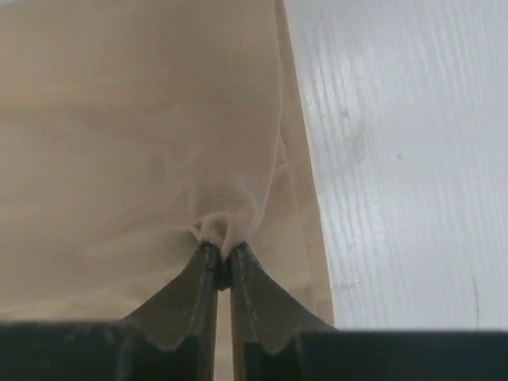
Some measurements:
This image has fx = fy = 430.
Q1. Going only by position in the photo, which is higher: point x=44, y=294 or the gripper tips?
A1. The gripper tips

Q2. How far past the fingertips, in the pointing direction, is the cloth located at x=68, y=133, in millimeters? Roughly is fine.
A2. Approx. 79mm

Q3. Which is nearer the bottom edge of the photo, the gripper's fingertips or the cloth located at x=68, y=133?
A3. The gripper's fingertips

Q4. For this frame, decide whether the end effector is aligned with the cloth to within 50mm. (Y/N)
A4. N

